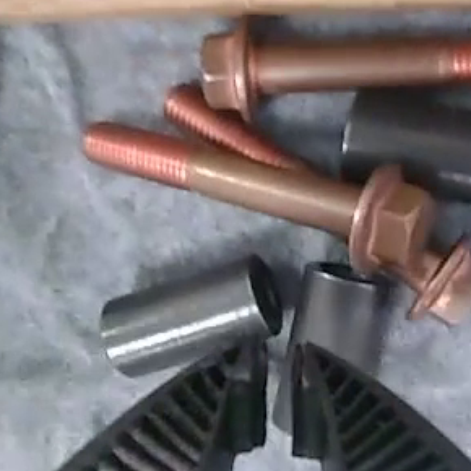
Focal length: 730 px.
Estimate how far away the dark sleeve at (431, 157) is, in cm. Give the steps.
Actual size ≈ 1.7 cm
Opposite edges: (425, 187), (443, 104)
Size in pixels = sqrt((443 - 425)^2 + (187 - 104)^2) = 85 px
Distance = focal length * actual size / size in pixels = 730 * 1.7 / 85 = 14.6 cm
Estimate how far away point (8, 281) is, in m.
0.17
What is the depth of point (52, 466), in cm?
17.5
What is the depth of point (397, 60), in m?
0.14
